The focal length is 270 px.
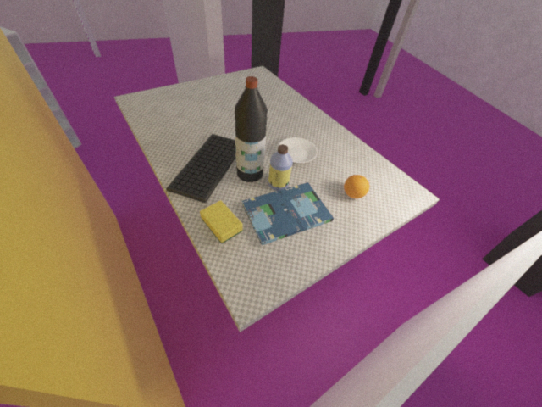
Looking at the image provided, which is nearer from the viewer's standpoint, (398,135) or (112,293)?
(112,293)

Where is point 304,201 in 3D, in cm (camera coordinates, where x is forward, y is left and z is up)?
(80.1, -10.1, 0.6)

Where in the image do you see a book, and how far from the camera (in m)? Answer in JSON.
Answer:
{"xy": [285, 213], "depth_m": 0.767}

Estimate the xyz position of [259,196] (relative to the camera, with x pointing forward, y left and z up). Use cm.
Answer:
(80.1, 3.4, 2.2)

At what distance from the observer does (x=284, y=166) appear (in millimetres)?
765

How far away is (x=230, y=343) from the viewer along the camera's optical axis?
1.17 metres

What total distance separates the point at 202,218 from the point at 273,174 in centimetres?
24.1

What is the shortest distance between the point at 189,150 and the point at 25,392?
0.77m

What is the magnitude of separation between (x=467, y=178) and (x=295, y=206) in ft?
6.14

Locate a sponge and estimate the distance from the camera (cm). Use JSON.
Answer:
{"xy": [221, 221], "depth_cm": 70.8}

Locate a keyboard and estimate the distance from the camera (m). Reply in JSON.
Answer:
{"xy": [205, 169], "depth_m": 0.856}

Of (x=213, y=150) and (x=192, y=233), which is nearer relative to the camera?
(x=192, y=233)

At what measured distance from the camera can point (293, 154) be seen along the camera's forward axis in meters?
0.95

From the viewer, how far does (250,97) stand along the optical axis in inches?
26.02

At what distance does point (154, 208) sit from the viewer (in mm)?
1613

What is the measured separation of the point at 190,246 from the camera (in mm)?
1464

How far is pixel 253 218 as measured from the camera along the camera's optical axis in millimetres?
747

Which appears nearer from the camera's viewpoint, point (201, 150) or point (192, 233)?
point (192, 233)

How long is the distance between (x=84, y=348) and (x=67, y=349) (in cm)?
5.9

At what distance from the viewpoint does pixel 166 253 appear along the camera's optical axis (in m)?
1.42

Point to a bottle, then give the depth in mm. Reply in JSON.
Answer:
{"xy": [280, 169], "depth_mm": 770}
